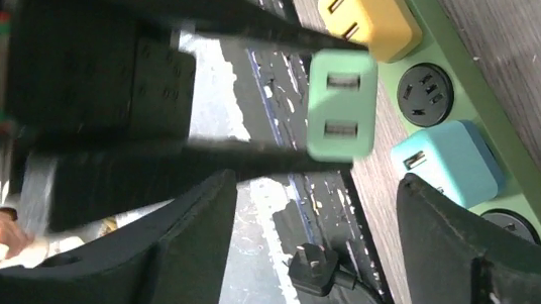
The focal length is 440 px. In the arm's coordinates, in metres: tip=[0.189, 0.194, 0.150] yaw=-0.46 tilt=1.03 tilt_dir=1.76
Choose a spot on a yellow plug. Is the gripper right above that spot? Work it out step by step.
Yellow plug: at (364, 11)
Spot straight below the gripper: (419, 156)
Gap right in the image ≈ -0.034 m
Gap up in the image ≈ 0.067 m
Image right, in the arm's axes = (cos(yaw), sin(yaw)) = (cos(-0.46), sin(-0.46)) = (0.896, -0.444)
Image up, in the arm's axes = (-sin(yaw), cos(yaw)) = (0.444, 0.896)
Move = gap right × image right + gap up × image up = -0.034 × (0.896, -0.444) + 0.067 × (0.444, 0.896) = (-0.001, 0.075) m
Target = tip + move = (0.189, 0.194) + (-0.001, 0.075) = (0.188, 0.269) m
Distance to move = √((-0.001)² + 0.075²) = 0.075 m
Lined up (within 0.02 m)? 0.075 ≥ 0.02, so no
